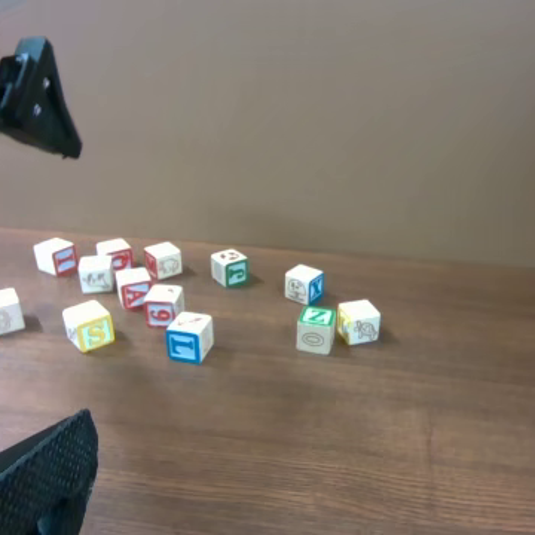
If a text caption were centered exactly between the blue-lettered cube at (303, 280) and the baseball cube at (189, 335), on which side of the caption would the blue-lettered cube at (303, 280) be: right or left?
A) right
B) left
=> A)
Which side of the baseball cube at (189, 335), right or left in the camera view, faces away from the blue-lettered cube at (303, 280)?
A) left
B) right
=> A)
